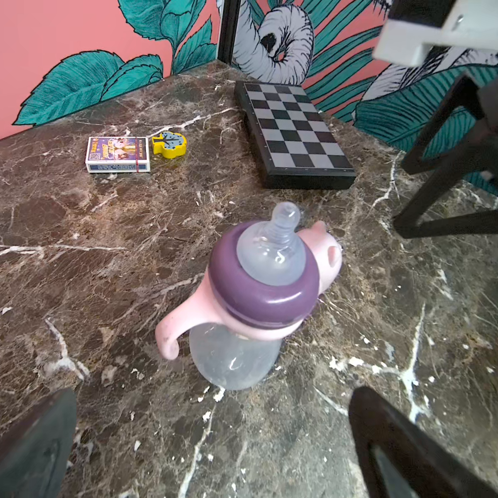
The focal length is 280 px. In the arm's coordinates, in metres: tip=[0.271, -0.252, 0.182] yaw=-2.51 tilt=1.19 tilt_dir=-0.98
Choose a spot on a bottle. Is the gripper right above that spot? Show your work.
Bottle: at (272, 267)
Where the gripper would land: (185, 458)
Error right in the image ~ 0.035 m
Error up in the image ~ 0.063 m
Image right, in the arm's axes = (cos(yaw), sin(yaw)) = (cos(-2.51), sin(-2.51)) = (-0.807, -0.590)
Image up, in the arm's axes = (-sin(yaw), cos(yaw)) = (0.590, -0.807)
Move = error right * image right + error up * image up = 0.035 * (-0.807, -0.590) + 0.063 * (0.590, -0.807) = (0.009, -0.071) m
Target = tip + move = (0.271, -0.252) + (0.009, -0.071) = (0.280, -0.323) m
Length of the move = sqrt(0.009**2 + (-0.071)**2) = 0.072 m
Lined up (within 0.02 m)? 0.072 >= 0.02, so no
